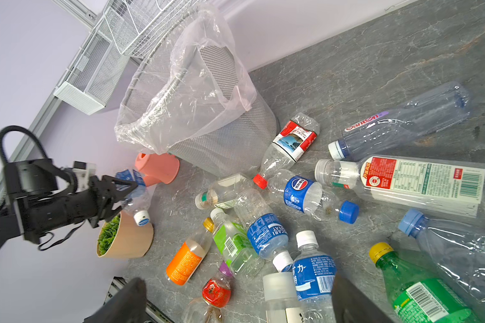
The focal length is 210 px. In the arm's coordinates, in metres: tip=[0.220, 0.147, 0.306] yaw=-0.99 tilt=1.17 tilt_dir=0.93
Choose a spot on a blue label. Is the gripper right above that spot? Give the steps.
Blue label: pixel (315, 270)
Going straight down, the gripper lands at: (375, 305)
Offset right in the image ≈ -0.052 m
Offset up in the image ≈ 0.040 m
Image right, in the arm's axes = (cos(yaw), sin(yaw)) = (cos(-0.99), sin(-0.99)) = (0.549, -0.836)
Image up, in the arm's axes = (-sin(yaw), cos(yaw)) = (0.836, 0.549)
Move = offset right × image right + offset up × image up = -0.052 × (0.549, -0.836) + 0.040 × (0.836, 0.549) = (0.005, 0.065) m
Target = tip + move = (0.220, 0.147) + (0.005, 0.065) = (0.225, 0.212) m
Distance to move = √(0.005² + 0.065²) = 0.065 m
Lined up (within 0.02 m)? 0.065 ≥ 0.02, so no
